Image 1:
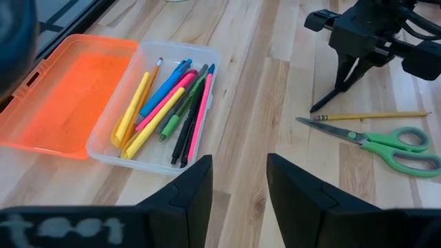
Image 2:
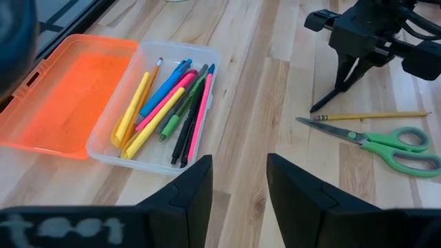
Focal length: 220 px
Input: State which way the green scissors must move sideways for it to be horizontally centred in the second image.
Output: left
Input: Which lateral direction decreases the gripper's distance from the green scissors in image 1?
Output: right
